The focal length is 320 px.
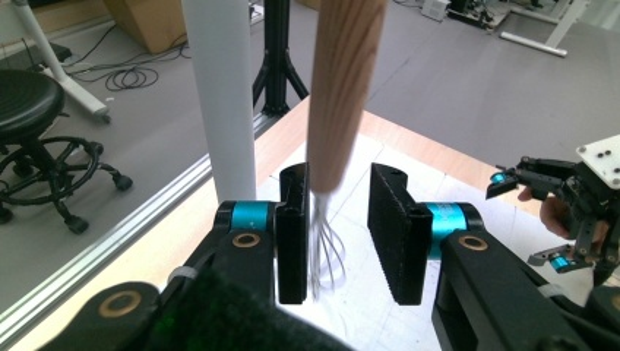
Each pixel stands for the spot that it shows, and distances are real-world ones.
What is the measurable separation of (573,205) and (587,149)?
0.221 ft

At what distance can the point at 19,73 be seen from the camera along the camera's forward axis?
993 mm

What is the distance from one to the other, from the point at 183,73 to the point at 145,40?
0.32 m

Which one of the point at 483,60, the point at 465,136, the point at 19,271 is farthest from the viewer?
the point at 483,60

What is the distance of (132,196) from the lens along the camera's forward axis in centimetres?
124.3

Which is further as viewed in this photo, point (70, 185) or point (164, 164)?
point (164, 164)

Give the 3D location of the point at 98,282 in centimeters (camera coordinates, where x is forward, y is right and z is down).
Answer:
(41.0, -27.4, 14.2)

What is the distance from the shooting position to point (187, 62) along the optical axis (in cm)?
192.8

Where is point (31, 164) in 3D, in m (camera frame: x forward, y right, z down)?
(1.176, -1.039, -0.038)

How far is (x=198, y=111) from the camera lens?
63.88 inches

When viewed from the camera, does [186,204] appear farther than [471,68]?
No

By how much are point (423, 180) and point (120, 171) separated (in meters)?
1.24

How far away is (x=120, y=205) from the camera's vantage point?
121.1cm

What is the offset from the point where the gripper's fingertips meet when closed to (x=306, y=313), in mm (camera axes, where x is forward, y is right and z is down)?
(273, -13, 163)

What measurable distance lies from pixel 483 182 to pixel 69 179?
1.34 m

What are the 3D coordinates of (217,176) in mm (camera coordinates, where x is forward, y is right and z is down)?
(141, -41, 1)

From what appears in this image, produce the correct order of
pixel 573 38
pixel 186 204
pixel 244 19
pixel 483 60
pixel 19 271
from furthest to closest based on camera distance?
pixel 573 38, pixel 483 60, pixel 19 271, pixel 186 204, pixel 244 19

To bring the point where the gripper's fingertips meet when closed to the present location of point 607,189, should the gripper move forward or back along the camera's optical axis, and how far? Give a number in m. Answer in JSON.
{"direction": "forward", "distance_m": 0.220}

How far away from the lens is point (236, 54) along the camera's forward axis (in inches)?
3.97

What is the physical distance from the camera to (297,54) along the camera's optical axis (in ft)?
7.07

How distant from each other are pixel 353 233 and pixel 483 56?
8.058 ft

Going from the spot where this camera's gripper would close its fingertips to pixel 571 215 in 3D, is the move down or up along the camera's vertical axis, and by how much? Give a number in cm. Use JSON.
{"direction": "down", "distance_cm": 4.1}

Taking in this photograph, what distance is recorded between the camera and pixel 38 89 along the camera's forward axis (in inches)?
37.51

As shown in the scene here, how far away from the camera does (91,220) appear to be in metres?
1.16

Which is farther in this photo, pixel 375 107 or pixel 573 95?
pixel 573 95

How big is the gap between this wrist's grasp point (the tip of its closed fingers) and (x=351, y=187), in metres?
0.43

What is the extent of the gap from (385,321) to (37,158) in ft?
4.06
